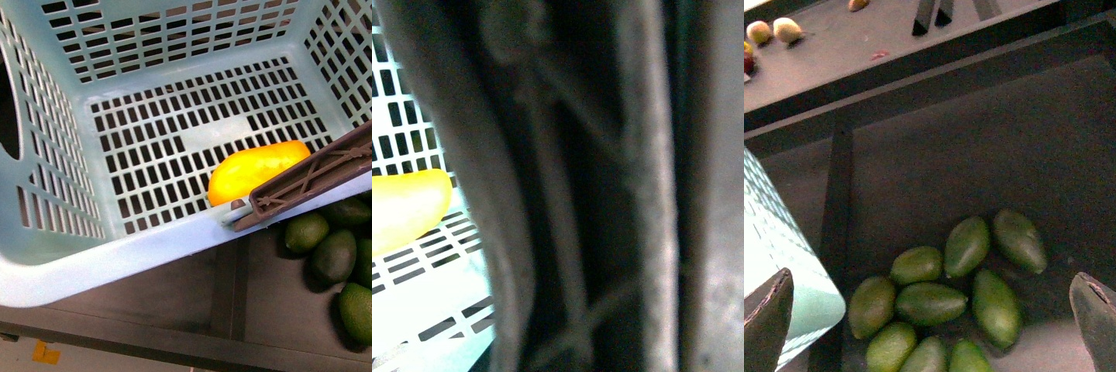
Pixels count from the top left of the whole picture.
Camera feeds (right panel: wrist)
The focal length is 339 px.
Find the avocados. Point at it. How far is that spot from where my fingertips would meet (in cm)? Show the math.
Where the fingertips would meet: pixel (930, 283), depth ~ 10.0 cm
Avocados: pixel (928, 301), depth ~ 45.0 cm
Forward = object depth - fingertip depth = 45.0 - 10.0 = 35.0 cm
Right of the fingertips ~ 2.5 cm
Down from the fingertips ~ 10.4 cm
Total distance = sqrt(forward**2 + right**2 + down**2) = sqrt(35.0**2 + 2.5**2 + 10.4**2) = 36.6 cm
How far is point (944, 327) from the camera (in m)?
0.462
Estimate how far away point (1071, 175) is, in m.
0.533
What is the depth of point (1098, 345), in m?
0.087
